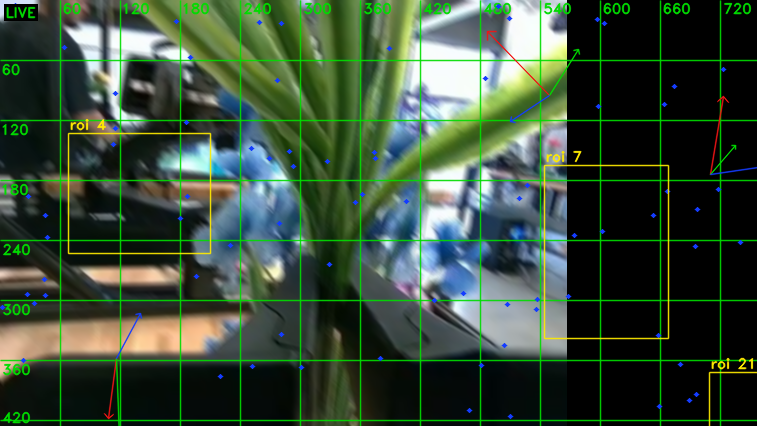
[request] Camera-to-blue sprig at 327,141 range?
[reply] about 8.9 centimetres
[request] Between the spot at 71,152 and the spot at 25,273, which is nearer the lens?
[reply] the spot at 25,273
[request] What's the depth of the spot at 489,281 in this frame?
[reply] about 298.3 centimetres
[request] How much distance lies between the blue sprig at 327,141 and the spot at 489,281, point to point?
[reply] about 336.7 centimetres
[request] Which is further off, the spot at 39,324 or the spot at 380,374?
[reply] the spot at 39,324
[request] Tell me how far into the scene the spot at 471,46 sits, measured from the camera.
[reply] about 447.4 centimetres
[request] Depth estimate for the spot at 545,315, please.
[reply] about 245.0 centimetres
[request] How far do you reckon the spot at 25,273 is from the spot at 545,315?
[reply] about 286.6 centimetres
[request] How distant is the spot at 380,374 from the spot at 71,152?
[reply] about 176.4 centimetres
